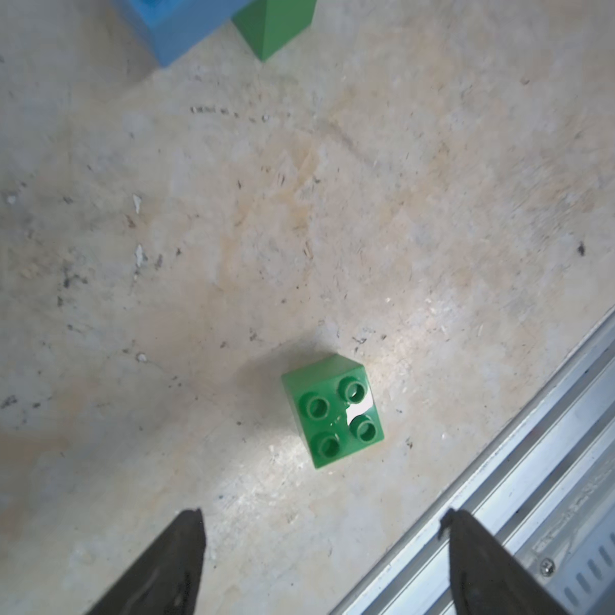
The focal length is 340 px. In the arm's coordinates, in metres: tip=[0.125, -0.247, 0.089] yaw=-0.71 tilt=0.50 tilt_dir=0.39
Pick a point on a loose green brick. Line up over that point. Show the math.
Loose green brick: at (332, 413)
Spot straight below the gripper: (275, 429)
Error right in the picture ≈ 0.018 m
Error up in the picture ≈ 0.016 m
Picture right, in the arm's axes = (cos(yaw), sin(yaw)) = (cos(-0.71), sin(-0.71)) = (0.758, -0.652)
Picture up, in the arm's axes = (-sin(yaw), cos(yaw)) = (0.652, 0.758)
Move = error right · picture right + error up · picture up = 0.018 · (0.758, -0.652) + 0.016 · (0.652, 0.758) = (0.024, 0.000) m
New position = tip + move = (0.125, -0.247) + (0.024, 0.000) = (0.149, -0.247) m
Length of the move = √(0.024² + 0.000²) = 0.024 m
Lined up before the move (within 0.02 m)? 0.024 ≥ 0.02, so no
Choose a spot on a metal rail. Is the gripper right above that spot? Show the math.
Metal rail: at (609, 426)
Spot straight below the gripper: (275, 429)
Error right in the picture ≈ 0.213 m
Error up in the picture ≈ -0.015 m
Picture right, in the arm's axes = (cos(yaw), sin(yaw)) = (cos(-0.71), sin(-0.71)) = (0.758, -0.652)
Picture up, in the arm's axes = (-sin(yaw), cos(yaw)) = (0.652, 0.758)
Move = error right · picture right + error up · picture up = 0.213 · (0.758, -0.652) + (-0.015) · (0.652, 0.758) = (0.152, -0.150) m
New position = tip + move = (0.125, -0.247) + (0.152, -0.150) = (0.277, -0.397) m
Length of the move = √(0.152² + (-0.150)²) = 0.214 m
Lined up (within 0.02 m)? 0.214 ≥ 0.02, so no
